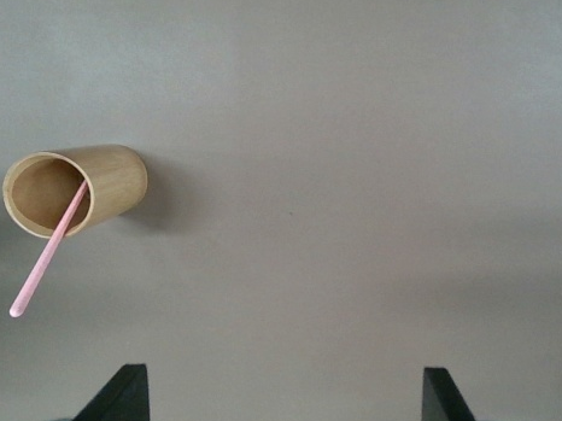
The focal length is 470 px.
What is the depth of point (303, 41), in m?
0.500
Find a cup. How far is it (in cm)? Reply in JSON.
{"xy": [41, 185], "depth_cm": 45.6}
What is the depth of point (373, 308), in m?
0.561
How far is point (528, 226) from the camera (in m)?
0.536
